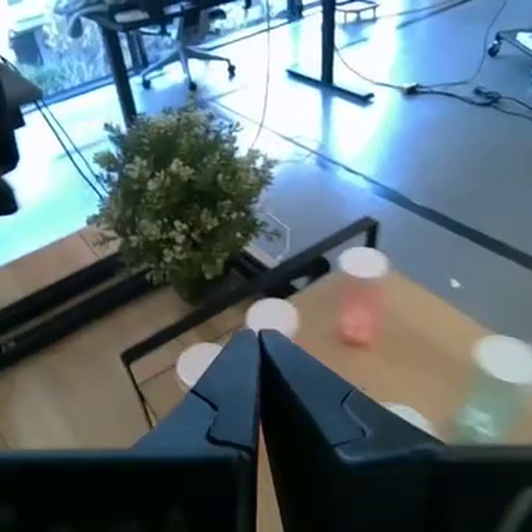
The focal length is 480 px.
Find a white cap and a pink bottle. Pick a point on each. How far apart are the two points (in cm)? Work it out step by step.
White cap: pixel (272, 312), depth ~ 24.7 cm
Pink bottle: pixel (364, 263), depth ~ 26.6 cm
Offset in the image plane ~ 5.9 cm
Depth offset = 26.6 - 24.7 = 1.9 cm
Total distance = sqrt(offset in the image plane**2 + depth offset**2) = sqrt(5.9**2 + 1.9**2) = 6.2 cm
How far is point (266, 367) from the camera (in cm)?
8.7
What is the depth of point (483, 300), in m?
1.598
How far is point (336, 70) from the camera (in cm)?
318.1
